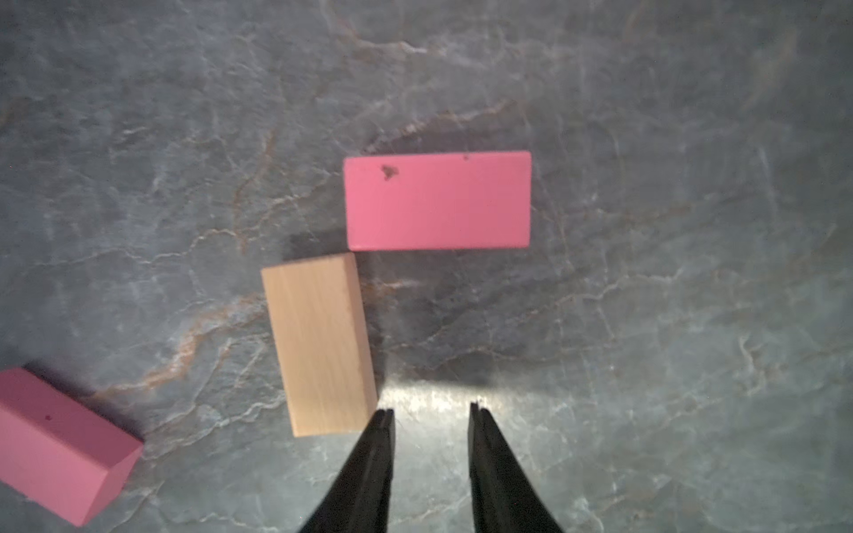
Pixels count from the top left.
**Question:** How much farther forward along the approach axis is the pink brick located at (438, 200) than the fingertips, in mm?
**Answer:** 32 mm

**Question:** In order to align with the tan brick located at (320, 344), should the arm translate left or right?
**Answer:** left

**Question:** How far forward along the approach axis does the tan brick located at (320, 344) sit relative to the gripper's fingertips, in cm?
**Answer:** 1.9 cm

